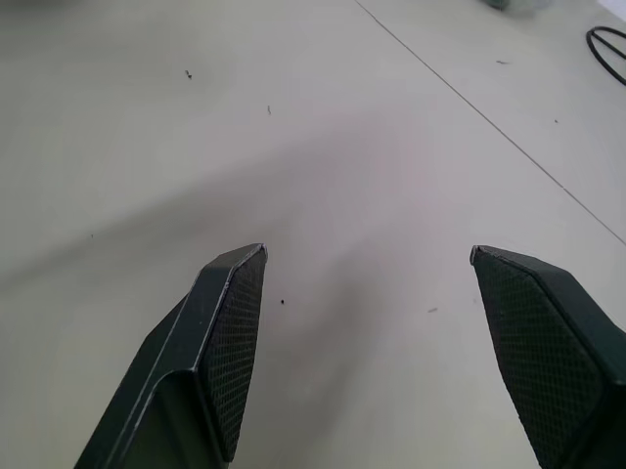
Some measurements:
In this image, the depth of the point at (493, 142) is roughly 31.1 centimetres.
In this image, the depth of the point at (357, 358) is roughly 16.0 centimetres.
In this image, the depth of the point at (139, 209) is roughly 17.6 centimetres.
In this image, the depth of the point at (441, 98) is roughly 31.9 centimetres.
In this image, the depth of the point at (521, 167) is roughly 30.6 centimetres.
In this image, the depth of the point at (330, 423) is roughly 13.5 centimetres.
